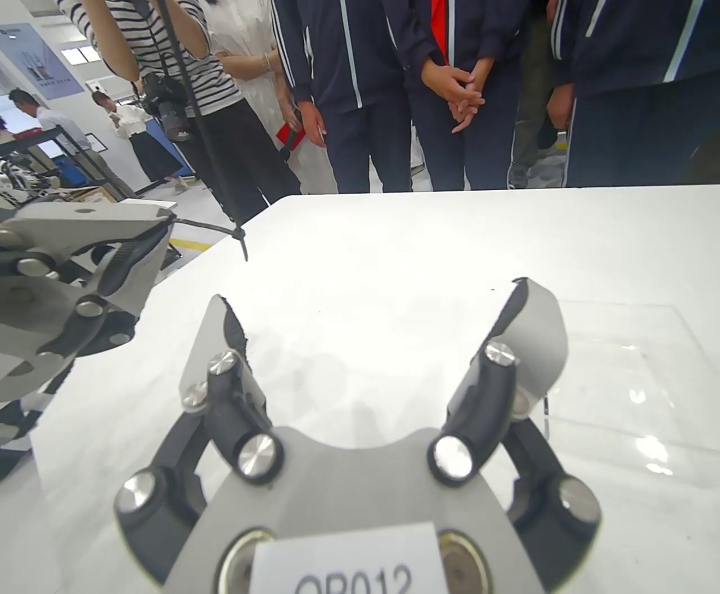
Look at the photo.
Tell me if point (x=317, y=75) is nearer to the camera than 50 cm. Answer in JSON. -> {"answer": false}
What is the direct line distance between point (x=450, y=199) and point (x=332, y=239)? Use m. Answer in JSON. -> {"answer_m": 0.21}
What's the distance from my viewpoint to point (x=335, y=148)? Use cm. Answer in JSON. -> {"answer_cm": 86}
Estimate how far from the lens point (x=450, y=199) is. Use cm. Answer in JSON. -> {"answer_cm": 42}
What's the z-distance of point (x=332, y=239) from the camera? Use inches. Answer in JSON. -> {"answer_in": 16}
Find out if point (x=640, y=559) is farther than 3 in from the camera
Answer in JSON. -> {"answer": true}
